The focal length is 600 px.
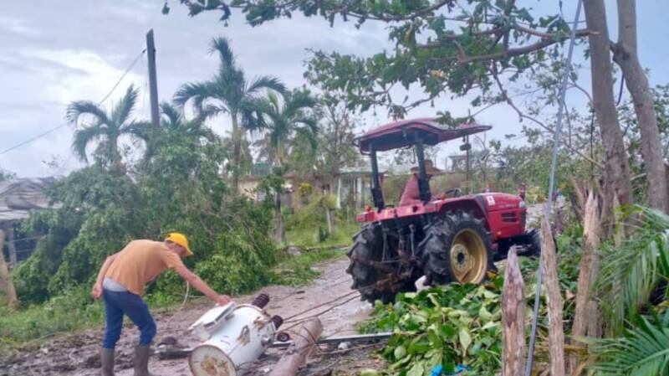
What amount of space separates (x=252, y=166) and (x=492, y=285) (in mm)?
14143

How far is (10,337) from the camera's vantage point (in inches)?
327

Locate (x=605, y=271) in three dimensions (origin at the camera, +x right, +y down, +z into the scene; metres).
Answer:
(1.62, 0.50, 3.57)

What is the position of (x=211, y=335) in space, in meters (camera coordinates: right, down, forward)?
(-1.06, 1.27, 5.14)

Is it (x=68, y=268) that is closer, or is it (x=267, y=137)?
(x=68, y=268)

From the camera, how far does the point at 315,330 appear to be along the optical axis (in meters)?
5.96

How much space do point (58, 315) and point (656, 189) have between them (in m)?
8.66

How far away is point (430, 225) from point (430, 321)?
2.17 meters

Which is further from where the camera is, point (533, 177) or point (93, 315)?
point (533, 177)

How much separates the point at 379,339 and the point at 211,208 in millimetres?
7242

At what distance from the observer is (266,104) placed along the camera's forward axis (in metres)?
16.6

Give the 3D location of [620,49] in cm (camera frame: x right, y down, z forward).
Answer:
(281, -135, 584)

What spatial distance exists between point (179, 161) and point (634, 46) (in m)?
8.38

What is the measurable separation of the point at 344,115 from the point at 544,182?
610 inches

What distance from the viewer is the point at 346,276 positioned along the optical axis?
1262 centimetres

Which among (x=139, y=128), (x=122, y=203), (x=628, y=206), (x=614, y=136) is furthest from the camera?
(x=139, y=128)

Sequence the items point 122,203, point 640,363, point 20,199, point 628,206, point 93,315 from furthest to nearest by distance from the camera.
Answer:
point 20,199 > point 122,203 > point 93,315 > point 628,206 > point 640,363

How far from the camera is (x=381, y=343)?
5.79 m

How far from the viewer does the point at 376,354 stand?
5.57 meters

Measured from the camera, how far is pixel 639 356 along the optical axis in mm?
3156

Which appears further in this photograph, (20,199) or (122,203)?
(20,199)

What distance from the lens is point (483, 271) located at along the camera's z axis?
7.99 m

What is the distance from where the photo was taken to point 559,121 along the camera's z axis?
373 cm
